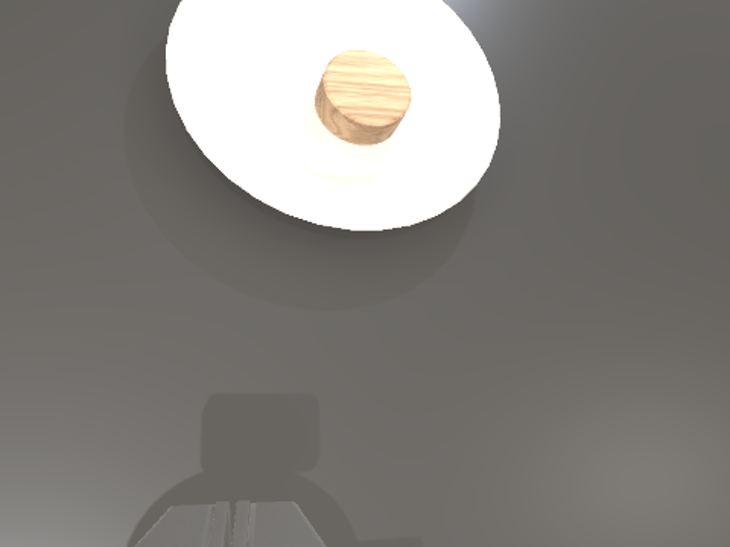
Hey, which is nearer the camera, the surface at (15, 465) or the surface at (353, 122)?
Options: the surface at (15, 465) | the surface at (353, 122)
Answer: the surface at (15, 465)
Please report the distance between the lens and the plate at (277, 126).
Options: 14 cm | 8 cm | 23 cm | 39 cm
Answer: 39 cm
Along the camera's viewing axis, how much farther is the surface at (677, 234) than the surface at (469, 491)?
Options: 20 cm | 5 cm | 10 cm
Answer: 10 cm
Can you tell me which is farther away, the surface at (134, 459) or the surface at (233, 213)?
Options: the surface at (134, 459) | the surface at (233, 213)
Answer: the surface at (233, 213)
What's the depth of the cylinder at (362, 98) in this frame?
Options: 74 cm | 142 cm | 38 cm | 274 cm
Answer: 38 cm
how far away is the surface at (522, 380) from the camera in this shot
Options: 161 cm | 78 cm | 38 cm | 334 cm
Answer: 38 cm
